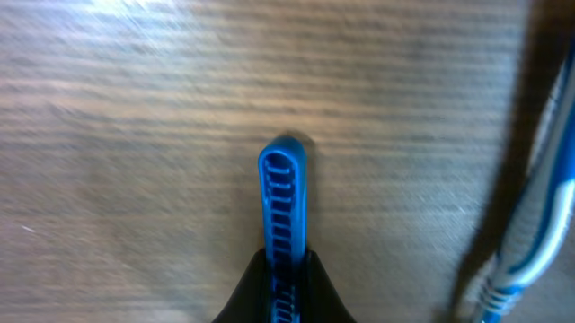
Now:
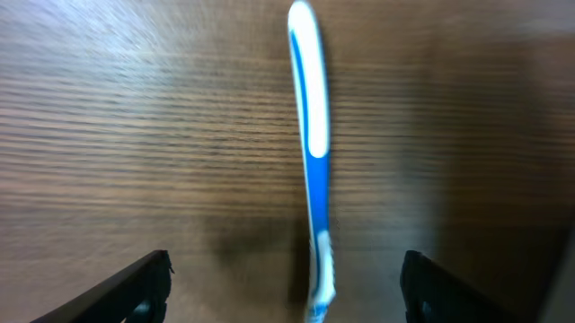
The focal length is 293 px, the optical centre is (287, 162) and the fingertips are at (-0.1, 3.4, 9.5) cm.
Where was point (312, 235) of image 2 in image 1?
[541, 184]
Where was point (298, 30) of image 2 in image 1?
out of view
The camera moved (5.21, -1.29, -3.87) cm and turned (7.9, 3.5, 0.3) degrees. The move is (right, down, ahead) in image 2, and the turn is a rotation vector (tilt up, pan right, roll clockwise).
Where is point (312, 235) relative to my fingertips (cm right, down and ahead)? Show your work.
In image 1: (541, 184)
Lens distortion: small
With the camera's turn undone = (541, 184) rotated by (-7.9, -3.5, -0.3) degrees = (516, 222)
Parallax in x = 516 − 312 = 204 px
Pixels from centre = 516 − 287 = 229 px
Depth = (focal length × move right − pixels from centre × move ahead) / parallax = (293 × 5.21 − 229 × (-3.87)) / 204 = (1526.53 − (-886.23)) / 204 = 2412.76 / 204 = 11.8 cm
Right of the camera = (x − centre x) × depth / focal length = (312 − 287) × 11.8 / 293 = 1.0 cm
Down from the camera = (y − centre y) × depth / focal length = (235 − 162) × 11.8 / 293 = 2.9 cm
From the fingertips = (right, down, depth) − fingertips = (1.0, 2.9, 11.8) − (-0.1, 3.4, 9.5) = (1.1, -0.5, 2.3) cm
If I closed now, would that point be between the fingertips? no
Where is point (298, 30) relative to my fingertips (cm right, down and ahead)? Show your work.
In image 1: out of view, so can't triangulate
Estimated depth ≈ 9.4 cm
Right of the camera = (x − centre x) × depth / focal length = (298 − 287) × 9.4 / 293 = 0.4 cm
Down from the camera = (y − centre y) × depth / focal length = (30 − 162) × 9.4 / 293 = -4.2 cm
From the fingertips = (right, down, depth) − fingertips = (0.4, -4.2, 9.4) − (-0.1, 3.4, 9.5) = (0.5, -7.6, -0.1) cm
If I closed now, would that point be between the fingertips? no
